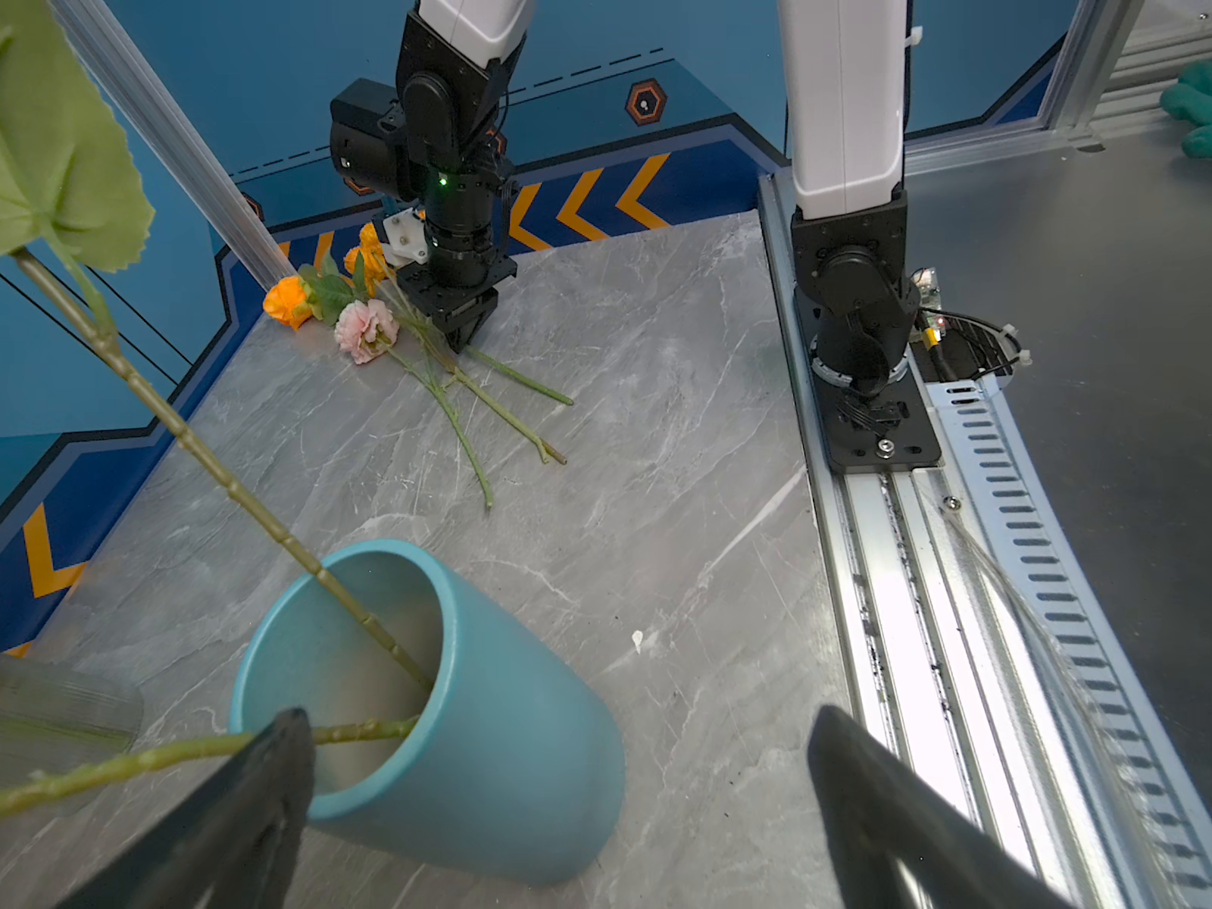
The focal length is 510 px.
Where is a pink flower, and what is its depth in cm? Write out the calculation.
Position in the image: (366, 329)
Edge pixels: (340, 347), (389, 313)
Size in the image = sqrt((389 - 340)**2 + (347 - 313)**2) = 60 px
Physical size ~ 6.8 cm
Depth = focal length * physical size / size in the image = 510 * 6.8 / 60 = 57.8 cm
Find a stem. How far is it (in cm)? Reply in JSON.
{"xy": [316, 566], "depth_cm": 16.3}
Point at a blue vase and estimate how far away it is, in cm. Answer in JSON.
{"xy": [492, 793], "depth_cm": 16.0}
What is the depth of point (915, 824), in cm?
6.9
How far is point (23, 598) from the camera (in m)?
0.520
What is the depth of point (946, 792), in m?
0.258
